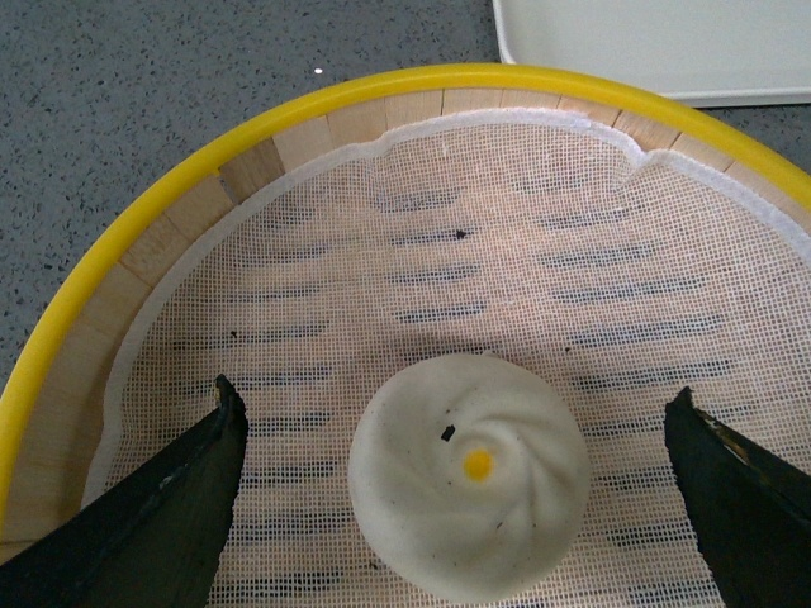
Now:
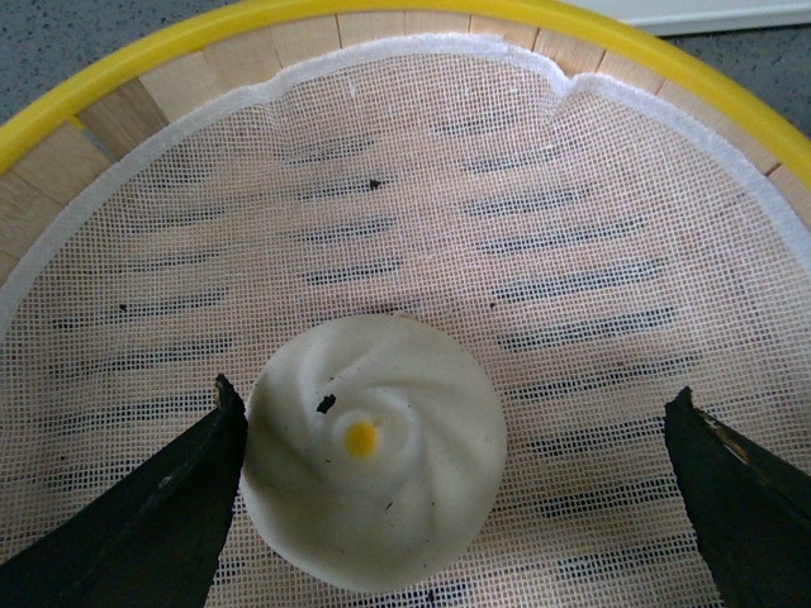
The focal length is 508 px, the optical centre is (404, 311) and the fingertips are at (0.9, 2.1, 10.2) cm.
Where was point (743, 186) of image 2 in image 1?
[801, 257]
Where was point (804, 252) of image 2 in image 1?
out of view
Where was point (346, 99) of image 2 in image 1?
[438, 157]
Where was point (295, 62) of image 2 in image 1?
[399, 125]
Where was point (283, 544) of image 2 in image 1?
[398, 556]
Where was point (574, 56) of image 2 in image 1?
[651, 134]
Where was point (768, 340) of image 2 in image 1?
out of view
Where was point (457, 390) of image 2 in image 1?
[552, 425]
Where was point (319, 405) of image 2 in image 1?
[442, 434]
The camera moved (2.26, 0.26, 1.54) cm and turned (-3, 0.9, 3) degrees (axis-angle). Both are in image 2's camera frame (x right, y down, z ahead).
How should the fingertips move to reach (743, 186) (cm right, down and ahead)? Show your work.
Same point in image 1: (801, 257)
Lens distortion: small
Without the rotation = (801, 257) rotated by (3, -0.9, -3) degrees = (787, 210)
Disparity in x = 787 - 743 = 44 px
Pixels from centre = 787 - 404 = 383 px
Depth = (focal length × move right - pixels from centre × move ahead) / disparity = (508 × 2.26 - 383 × 1.54) / 44 = (1148.08 - 589.82) / 44 = 558.26 / 44 = 12.7 cm
Right of the camera = (x - centre x) × depth / focal length = (743 - 404) × 12.7 / 508 = 8.5 cm
Down from the camera = (y - centre y) × depth / focal length = (186 - 311) × 12.7 / 508 = -3.1 cm
From the fingertips = (right, down, depth) - fingertips = (8.5, -3.1, 12.7) - (0.9, 2.1, 10.2) = (7.6, -5.2, 2.5) cm
Between the fingers? no
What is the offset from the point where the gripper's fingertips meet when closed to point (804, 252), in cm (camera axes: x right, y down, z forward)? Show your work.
Same point in image 1: out of view, so can't triangulate
Depth ≈ 11.4 cm
Right of the camera = (x - centre x) × depth / focal length = (804 - 404) × 11.4 / 508 = 9.0 cm
Down from the camera = (y - centre y) × depth / focal length = (252 - 311) × 11.4 / 508 = -1.3 cm
From the fingertips = (right, down, depth) - fingertips = (9.0, -1.3, 11.4) - (0.9, 2.1, 10.2) = (8.1, -3.4, 1.2) cm
Between the fingers? no
